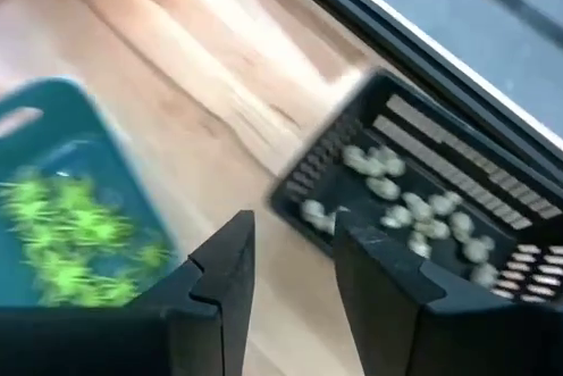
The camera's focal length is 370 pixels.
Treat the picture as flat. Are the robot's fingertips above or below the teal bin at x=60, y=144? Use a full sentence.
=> In the picture, the robot's fingertips are below the teal bin at x=60, y=144.
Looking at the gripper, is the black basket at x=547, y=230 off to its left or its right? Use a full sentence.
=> Relative to my fingers, the black basket is on my right.
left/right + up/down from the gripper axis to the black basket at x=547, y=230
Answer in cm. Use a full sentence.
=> The alignment correction needed for the black basket at x=547, y=230 in the gripper frame is 15.8 centimeters to the right and 5.5 centimeters down.
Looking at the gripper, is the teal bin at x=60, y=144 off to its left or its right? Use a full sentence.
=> Relative to my fingers, the teal bin is on my left.
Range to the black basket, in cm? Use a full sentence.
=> The z-distance from the camera to the black basket is 22.0 centimeters.
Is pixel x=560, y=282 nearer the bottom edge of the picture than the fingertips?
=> Yes.
